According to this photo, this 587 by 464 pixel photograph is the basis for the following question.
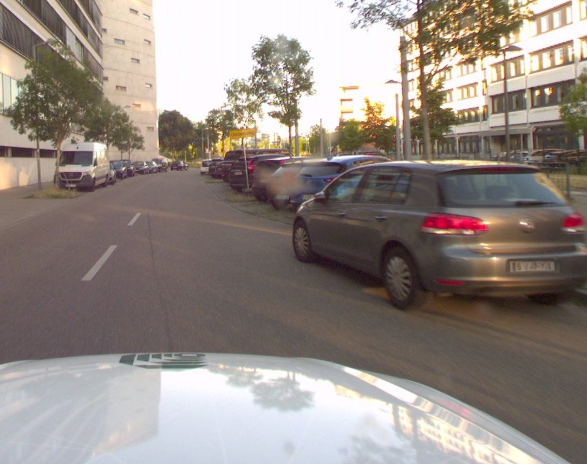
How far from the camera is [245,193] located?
20.6 meters

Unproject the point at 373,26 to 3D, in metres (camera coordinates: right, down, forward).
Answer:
(1.73, -4.61, 12.28)

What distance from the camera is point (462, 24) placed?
1049cm

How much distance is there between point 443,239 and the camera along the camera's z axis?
5.37 metres

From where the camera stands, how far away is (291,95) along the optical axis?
22.7 m

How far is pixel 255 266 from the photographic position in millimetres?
7674

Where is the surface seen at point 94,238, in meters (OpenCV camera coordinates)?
(-3.93, 0.19, 9.94)

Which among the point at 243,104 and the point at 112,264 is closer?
the point at 112,264

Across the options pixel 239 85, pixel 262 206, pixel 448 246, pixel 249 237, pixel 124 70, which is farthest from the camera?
pixel 124 70

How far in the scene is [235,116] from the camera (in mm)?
35043

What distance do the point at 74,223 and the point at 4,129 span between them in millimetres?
16961

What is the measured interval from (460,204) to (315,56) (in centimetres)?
1739

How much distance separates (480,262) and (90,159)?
24.1 metres

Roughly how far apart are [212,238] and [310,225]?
303cm

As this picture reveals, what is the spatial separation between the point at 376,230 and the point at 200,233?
554 centimetres

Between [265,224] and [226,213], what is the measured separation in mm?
2822

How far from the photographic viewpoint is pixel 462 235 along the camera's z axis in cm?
537

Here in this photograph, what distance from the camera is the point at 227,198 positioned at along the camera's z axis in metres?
20.5

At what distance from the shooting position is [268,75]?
21.2 metres

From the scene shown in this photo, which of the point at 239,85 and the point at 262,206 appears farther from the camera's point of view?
the point at 239,85

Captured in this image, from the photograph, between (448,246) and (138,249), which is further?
(138,249)

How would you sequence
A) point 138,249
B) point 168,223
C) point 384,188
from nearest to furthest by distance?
point 384,188, point 138,249, point 168,223

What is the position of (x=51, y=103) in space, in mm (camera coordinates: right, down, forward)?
(-9902, -5104, 19606)
